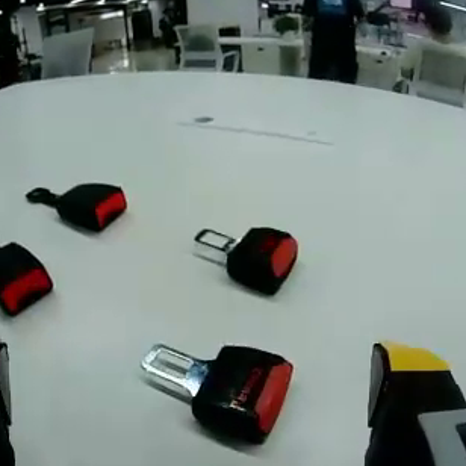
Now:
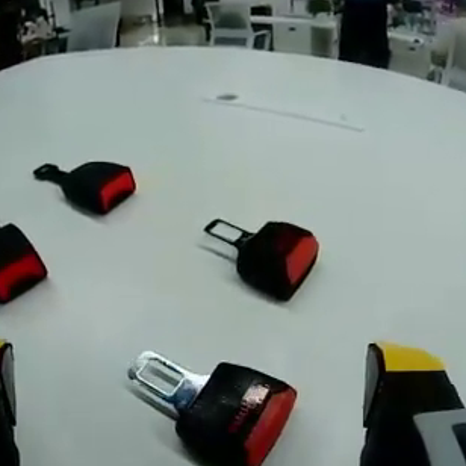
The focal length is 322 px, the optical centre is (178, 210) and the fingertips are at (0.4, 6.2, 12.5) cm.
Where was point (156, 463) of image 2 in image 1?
[172, 442]
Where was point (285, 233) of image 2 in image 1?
[266, 237]
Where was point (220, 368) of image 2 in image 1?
[224, 351]
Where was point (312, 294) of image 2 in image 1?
[296, 288]
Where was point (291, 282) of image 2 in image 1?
[275, 278]
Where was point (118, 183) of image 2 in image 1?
[111, 203]
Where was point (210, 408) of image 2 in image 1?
[219, 386]
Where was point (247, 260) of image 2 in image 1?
[235, 263]
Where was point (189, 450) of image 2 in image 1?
[203, 426]
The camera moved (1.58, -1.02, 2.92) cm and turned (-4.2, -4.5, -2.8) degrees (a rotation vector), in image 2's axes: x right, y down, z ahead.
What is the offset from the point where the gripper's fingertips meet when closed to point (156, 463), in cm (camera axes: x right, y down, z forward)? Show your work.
Same point in image 1: (172, 442)
Lens distortion: too large to triangulate
Depth ≈ 13.2 cm
Right of the camera ≈ -1.2 cm
Down from the camera ≈ 13.5 cm
From the fingertips = (right, down, depth) - fingertips = (-1.2, 13.5, 13.2) - (0.4, 6.2, 12.5) = (-1.6, 7.3, 0.7) cm
Between the fingers? no
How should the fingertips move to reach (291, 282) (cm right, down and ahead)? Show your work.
Same point in image 1: (275, 278)
Lens distortion: small
Without the rotation = (275, 278) rotated by (4.2, 4.5, 2.8) degrees = (299, 260)
Disparity in y = 260 - 282 = -22 px
Pixels from centre = 260 - 210 = 50 px
Depth = (focal length * move down - pixels from centre * move ahead) / disparity = (322 * (-1.02) - 50 * 2.92) / (-22) = (-328.44 - 146) / (-22) = -474.44 / (-22) = 21.6 cm
Right of the camera ≈ 8.0 cm
Down from the camera ≈ 5.1 cm
From the fingertips = (right, down, depth) - fingertips = (8.0, 5.1, 21.6) - (0.4, 6.2, 12.5) = (7.6, -1.1, 9.1) cm
Between the fingers? no
